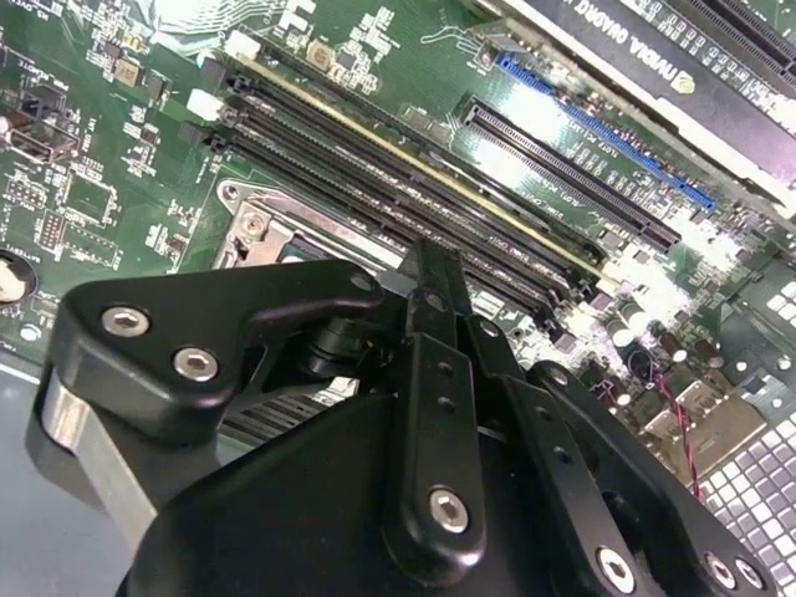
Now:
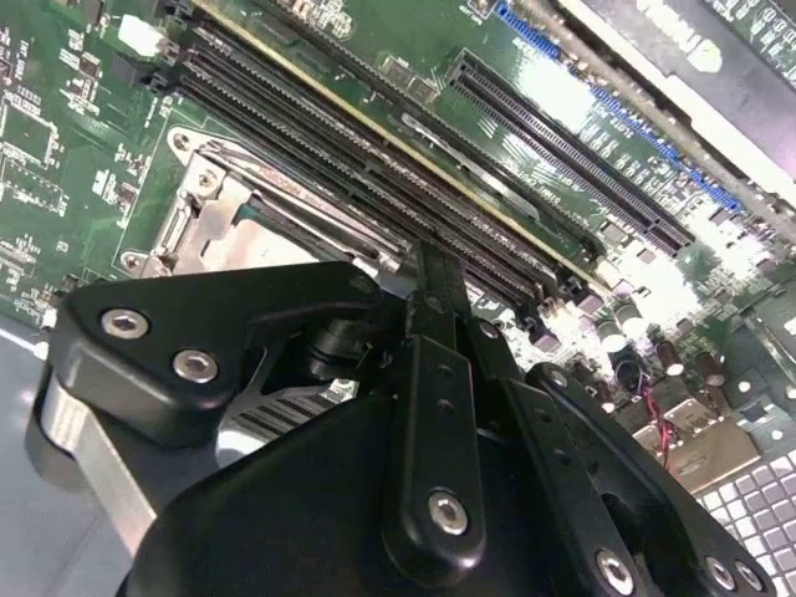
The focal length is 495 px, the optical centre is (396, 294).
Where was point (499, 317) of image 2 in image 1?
[518, 326]
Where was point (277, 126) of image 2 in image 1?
[315, 172]
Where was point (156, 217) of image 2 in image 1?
[204, 262]
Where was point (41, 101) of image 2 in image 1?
[103, 168]
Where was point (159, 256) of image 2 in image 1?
hidden
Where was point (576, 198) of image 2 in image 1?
[576, 212]
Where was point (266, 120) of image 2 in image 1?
[305, 167]
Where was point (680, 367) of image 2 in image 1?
[684, 353]
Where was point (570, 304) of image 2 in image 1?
[582, 304]
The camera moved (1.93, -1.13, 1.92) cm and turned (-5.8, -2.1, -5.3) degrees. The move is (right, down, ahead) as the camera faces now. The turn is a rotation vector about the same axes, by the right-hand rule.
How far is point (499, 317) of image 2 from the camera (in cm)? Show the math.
Same point in image 1: (518, 326)
Lens distortion: small
Corrected for the turn = (518, 326) rotated by (5.8, 2.1, 5.3) degrees = (536, 288)
Disparity in x = 536 - 499 = 37 px
Pixels from centre = 536 - 396 = 140 px
Depth = (focal length * move right - pixels from centre * move ahead) / disparity = (495 * 1.93 - 140 * 1.92) / 37 = (955.35 - 268.8) / 37 = 686.55 / 37 = 18.6 cm
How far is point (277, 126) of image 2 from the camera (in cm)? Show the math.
Same point in image 1: (315, 172)
Lens distortion: small
Corrected for the turn = (315, 172) rotated by (5.8, 2.1, 5.3) degrees = (346, 112)
Disparity in x = 346 - 277 = 69 px
Pixels from centre = 346 - 396 = -50 px
Depth = (focal length * move right - pixels from centre * move ahead) / disparity = (495 * 1.93 - (-50) * 1.92) / 69 = (955.35 - (-96)) / 69 = 1051.35 / 69 = 15.2 cm
